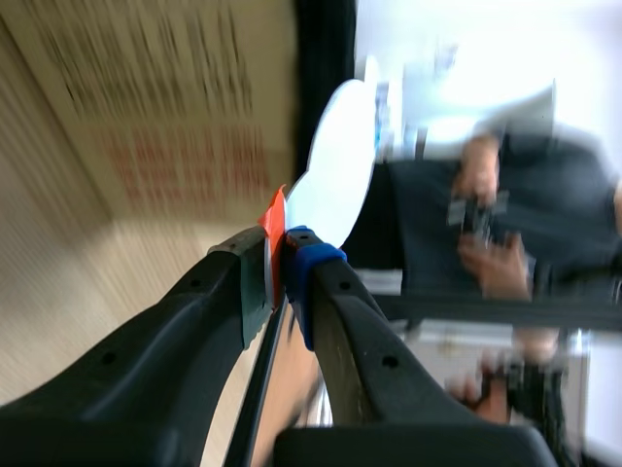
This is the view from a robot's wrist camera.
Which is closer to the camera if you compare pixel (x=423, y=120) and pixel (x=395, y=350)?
pixel (x=395, y=350)

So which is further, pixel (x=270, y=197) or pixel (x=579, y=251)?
pixel (x=579, y=251)

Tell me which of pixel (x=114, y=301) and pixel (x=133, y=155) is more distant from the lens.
pixel (x=114, y=301)

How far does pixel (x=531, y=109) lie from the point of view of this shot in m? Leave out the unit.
2.348

